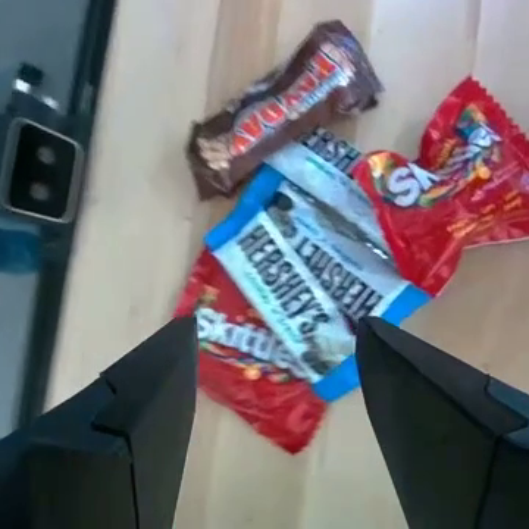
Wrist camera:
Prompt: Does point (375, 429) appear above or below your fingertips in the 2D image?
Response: below

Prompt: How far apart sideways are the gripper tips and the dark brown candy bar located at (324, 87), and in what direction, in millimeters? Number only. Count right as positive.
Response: 22

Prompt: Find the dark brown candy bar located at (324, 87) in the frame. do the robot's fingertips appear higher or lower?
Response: lower

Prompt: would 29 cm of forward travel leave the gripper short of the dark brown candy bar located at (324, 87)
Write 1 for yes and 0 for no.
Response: 0

